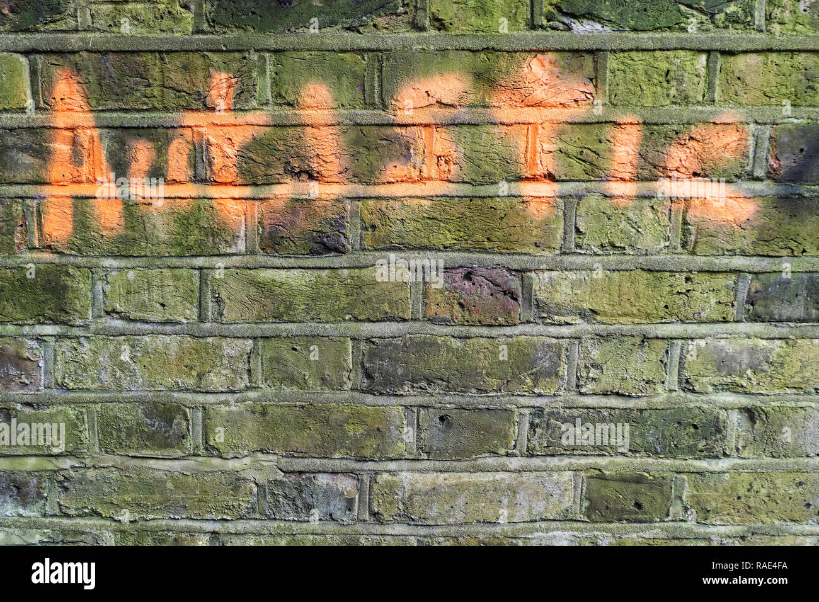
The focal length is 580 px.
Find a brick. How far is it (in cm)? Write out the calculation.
Position in the image: (150, 79)
Opposite edges: (43, 79), (254, 80)
Span in pixels = sqrt((254 - 43)**2 + (80 - 79)**2) = 211 px
Physical span ~ 22.0 cm
Distance from the camera = focal length * physical span / span in pixels = 580 * 22.0 / 211 = 60.5 cm
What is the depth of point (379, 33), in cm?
59.8
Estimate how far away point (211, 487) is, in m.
0.65
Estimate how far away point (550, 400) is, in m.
0.64
